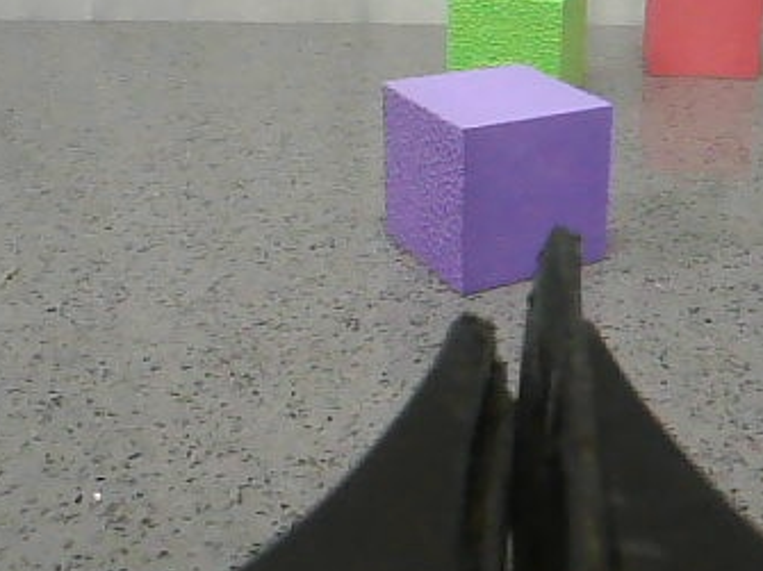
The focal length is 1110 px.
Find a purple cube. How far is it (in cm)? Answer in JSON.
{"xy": [499, 153], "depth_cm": 36.2}
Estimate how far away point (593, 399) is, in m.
0.093
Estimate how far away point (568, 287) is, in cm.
11.9
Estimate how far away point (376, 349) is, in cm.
33.7
